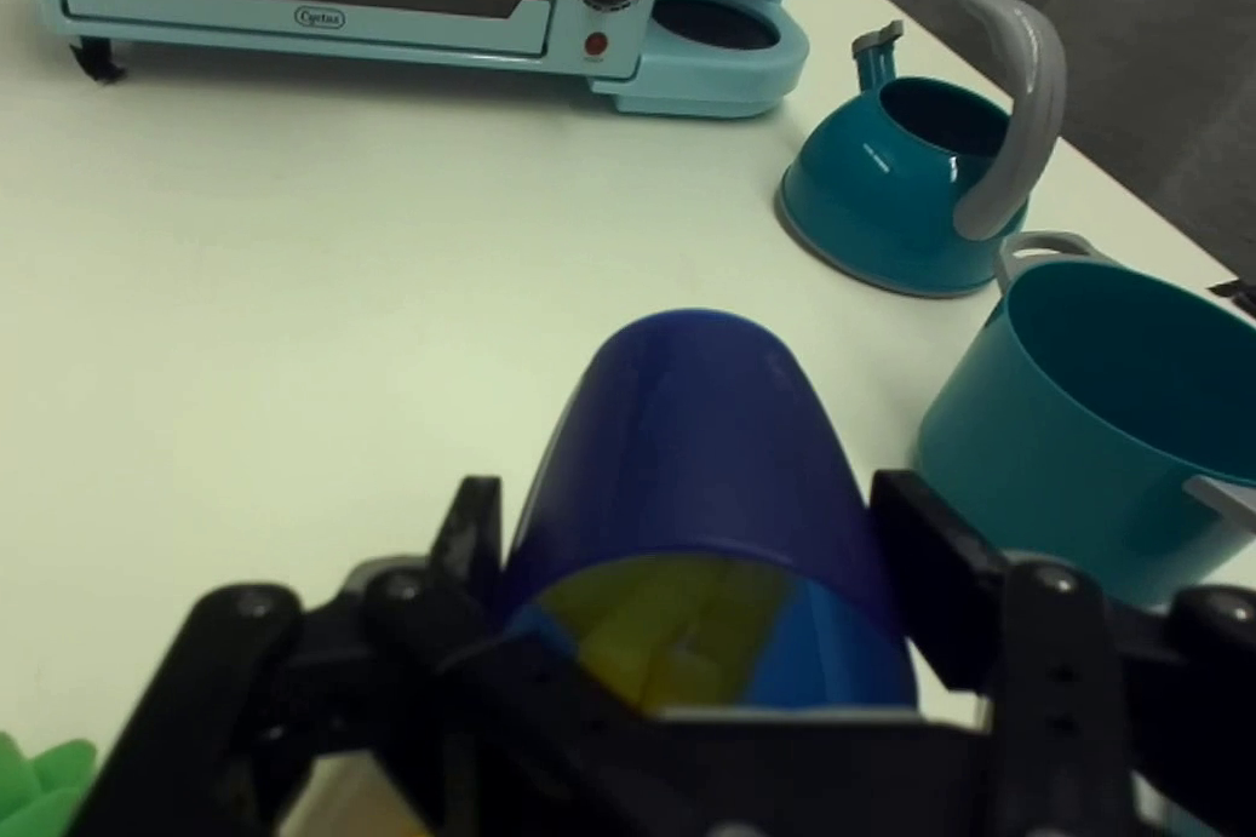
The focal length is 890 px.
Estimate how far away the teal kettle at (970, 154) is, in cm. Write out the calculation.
Physical size ≈ 8.9 cm
Endpoints: (857, 96), (1032, 187)
Size in the image = √((1032 − 857)² + (187 − 96)²) = 197 px
Depth = focal length × physical size / size in the image = 890 × 8.9 / 197 = 40.2 cm
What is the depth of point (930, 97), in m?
0.421
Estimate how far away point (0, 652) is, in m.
0.247
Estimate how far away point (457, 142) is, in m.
0.469
